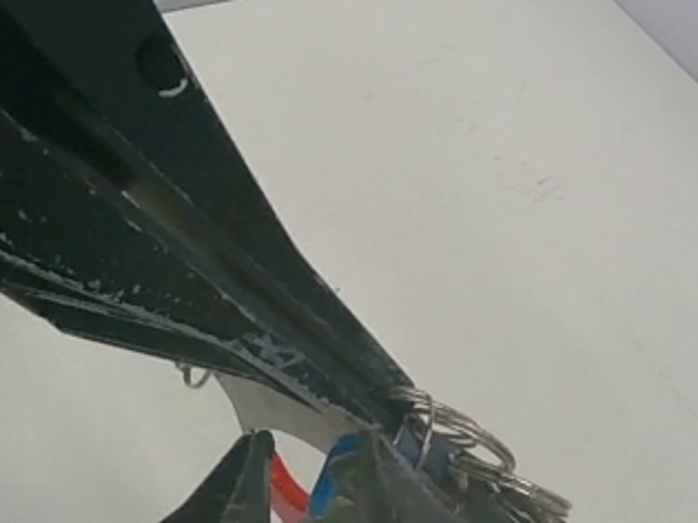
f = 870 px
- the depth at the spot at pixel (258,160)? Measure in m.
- approximately 0.625 metres
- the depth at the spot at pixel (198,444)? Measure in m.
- approximately 0.474 metres
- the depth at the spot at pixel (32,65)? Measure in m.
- approximately 0.122 metres
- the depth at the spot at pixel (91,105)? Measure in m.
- approximately 0.126 metres
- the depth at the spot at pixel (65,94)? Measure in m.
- approximately 0.126 metres
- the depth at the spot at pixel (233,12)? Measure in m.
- approximately 0.728 metres
